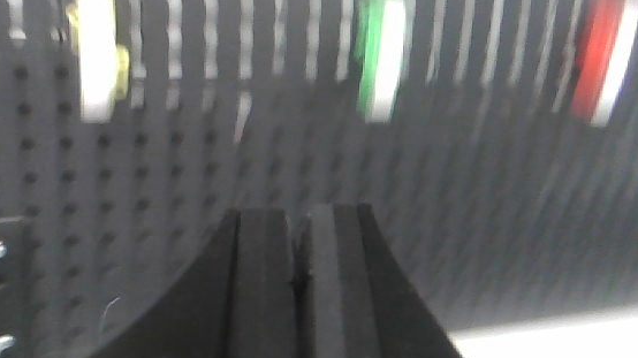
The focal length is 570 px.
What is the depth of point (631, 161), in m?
0.38
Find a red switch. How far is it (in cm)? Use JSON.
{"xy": [606, 55], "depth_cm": 33.2}
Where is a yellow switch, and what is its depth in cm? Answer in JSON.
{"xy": [97, 53], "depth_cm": 24.1}
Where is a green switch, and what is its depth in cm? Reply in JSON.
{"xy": [381, 53], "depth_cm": 27.5}
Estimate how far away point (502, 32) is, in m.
0.32
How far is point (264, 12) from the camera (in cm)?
27.8
